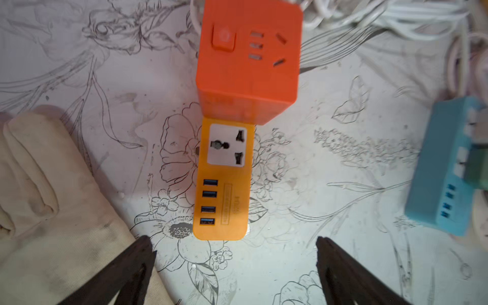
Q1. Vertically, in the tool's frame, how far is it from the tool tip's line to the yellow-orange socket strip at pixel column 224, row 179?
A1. 0.7 cm up

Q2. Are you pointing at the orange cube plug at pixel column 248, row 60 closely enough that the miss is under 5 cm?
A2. no

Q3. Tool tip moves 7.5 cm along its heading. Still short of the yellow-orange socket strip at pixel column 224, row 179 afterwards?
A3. no

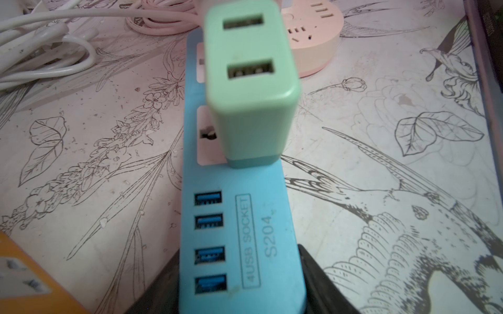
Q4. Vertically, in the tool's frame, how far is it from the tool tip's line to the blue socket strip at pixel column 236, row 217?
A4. 3.7 cm up

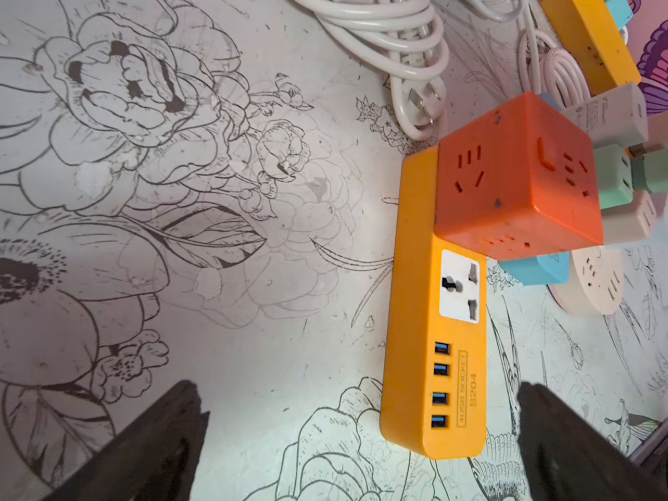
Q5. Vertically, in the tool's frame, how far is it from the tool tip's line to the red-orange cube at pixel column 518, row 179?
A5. 2.7 cm up

